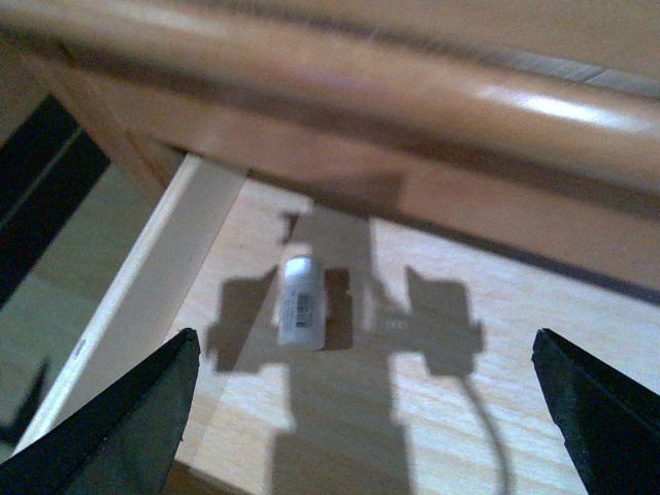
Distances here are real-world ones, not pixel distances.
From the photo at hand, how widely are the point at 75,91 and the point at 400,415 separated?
237 millimetres

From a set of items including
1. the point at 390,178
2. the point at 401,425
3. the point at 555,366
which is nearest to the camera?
the point at 555,366

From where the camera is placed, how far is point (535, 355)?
101 mm

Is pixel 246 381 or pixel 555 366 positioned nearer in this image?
pixel 555 366

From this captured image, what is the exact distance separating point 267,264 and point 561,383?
21.6cm

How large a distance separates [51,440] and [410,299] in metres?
0.228

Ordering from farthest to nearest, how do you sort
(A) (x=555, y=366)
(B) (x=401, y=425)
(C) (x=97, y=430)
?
(B) (x=401, y=425) → (A) (x=555, y=366) → (C) (x=97, y=430)

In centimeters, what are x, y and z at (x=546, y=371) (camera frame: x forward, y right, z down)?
(9.7, 5.1, 2.8)

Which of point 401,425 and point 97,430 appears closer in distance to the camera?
point 97,430

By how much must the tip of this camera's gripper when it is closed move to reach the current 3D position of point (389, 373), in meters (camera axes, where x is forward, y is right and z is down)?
(0.155, 0.029, 0.053)

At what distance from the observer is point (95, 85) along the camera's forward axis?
16.8 cm

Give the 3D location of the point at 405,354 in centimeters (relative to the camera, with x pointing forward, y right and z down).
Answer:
(25.9, 4.8, 6.4)

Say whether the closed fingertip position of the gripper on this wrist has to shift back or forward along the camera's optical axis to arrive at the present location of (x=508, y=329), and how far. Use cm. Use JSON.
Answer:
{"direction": "forward", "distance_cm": 15.9}

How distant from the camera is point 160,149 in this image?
217mm

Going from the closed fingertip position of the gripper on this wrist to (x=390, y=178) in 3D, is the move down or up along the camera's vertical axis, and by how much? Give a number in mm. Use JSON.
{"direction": "up", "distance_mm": 50}

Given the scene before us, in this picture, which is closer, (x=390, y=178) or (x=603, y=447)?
(x=603, y=447)

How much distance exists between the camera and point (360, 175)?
0.524ft

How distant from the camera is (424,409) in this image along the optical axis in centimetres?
24.6

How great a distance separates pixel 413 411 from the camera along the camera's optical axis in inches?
9.67

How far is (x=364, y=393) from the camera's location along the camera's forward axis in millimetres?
251

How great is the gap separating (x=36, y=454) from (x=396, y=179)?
5.06 inches

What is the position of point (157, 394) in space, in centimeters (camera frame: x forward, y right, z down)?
(8.0, -3.4, 2.8)

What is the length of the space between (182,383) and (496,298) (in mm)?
225

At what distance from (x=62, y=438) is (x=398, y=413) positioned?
21.0 centimetres

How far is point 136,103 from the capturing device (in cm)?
17.1

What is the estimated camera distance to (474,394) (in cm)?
24.7

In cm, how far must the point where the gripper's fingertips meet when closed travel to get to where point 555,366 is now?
4.4
